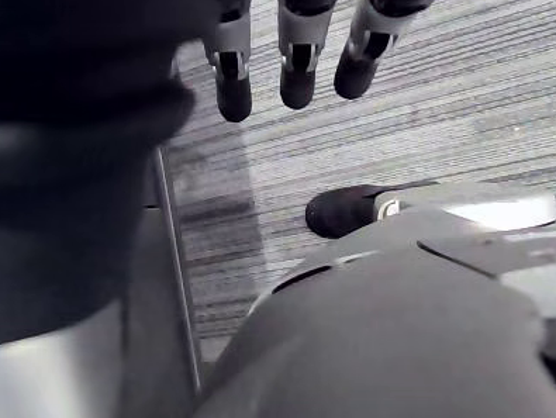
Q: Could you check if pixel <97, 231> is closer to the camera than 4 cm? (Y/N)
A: N
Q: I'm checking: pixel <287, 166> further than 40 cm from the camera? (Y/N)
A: Y
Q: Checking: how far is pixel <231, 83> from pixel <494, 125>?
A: About 51.6 cm
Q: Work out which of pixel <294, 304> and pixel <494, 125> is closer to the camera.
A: Pixel <294, 304>
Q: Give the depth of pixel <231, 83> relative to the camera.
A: About 15.6 cm
